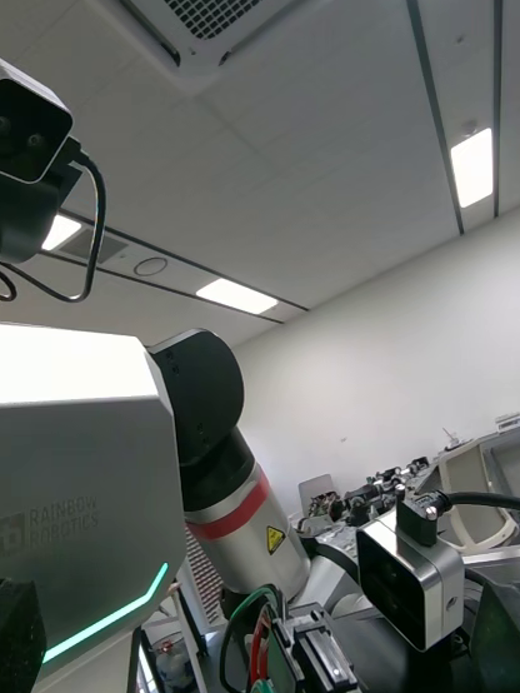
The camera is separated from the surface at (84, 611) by 0.22 m.
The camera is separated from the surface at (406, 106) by 2.68 m.
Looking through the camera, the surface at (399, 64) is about 2.36 m away.
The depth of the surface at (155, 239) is 3.19 m.
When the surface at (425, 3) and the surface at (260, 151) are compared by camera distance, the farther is the surface at (260, 151).
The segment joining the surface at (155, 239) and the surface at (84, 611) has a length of 3.13 m.
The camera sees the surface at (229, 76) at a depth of 2.09 m.
